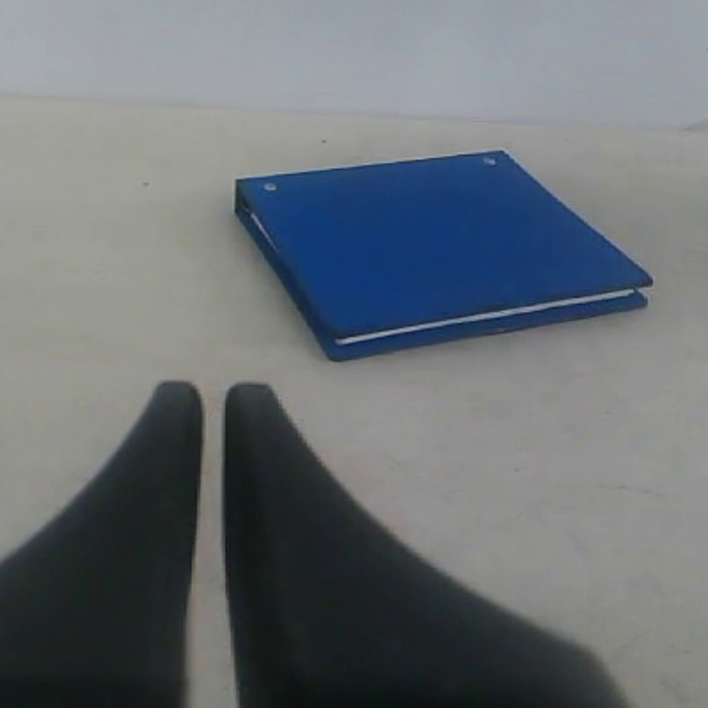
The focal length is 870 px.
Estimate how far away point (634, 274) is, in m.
0.471
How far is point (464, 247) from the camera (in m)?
0.486
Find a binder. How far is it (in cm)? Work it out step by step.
Pixel: (437, 249)
Opposite edges: (273, 270), (603, 235)
Apparent size = sqrt((603 - 273)^2 + (270 - 235)^2) = 332 px
Actual size ≈ 19.2 cm
Distance = focal length * actual size / apparent size = 870 * 19.2 / 332 = 50.3 cm
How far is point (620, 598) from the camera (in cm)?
32.0
